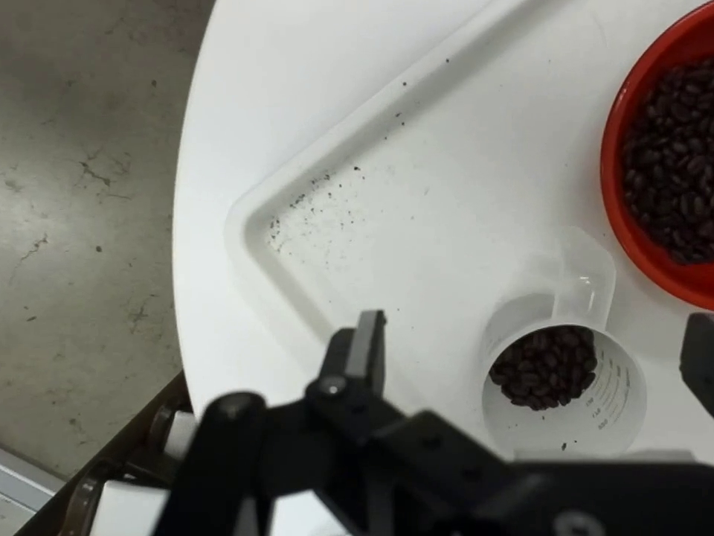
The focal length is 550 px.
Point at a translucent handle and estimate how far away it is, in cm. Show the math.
Position in the image: (588, 272)
Opposite edges: (582, 321), (588, 234)
Apparent span = sqrt((588 - 582)^2 + (321 - 234)^2) = 87 px
Actual span ≈ 5.6 cm
Distance from the camera = focal length * actual span / apparent span = 550 * 5.6 / 87 = 35.4 cm
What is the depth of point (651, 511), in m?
0.086
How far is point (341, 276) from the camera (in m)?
0.364
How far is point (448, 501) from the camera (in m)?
0.081
